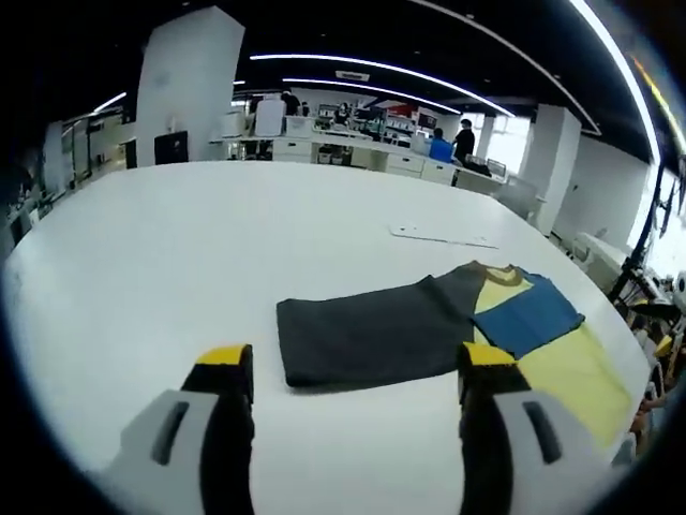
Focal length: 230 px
[INFO] large white round tabletop pixel: 214,247
[INFO] greater camera distance (the spot at 502,254, the garment @ 430,333): The spot at 502,254
[INFO] the spot at 301,378 depth from viewpoint: 6.6 in
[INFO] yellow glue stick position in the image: Not in the image
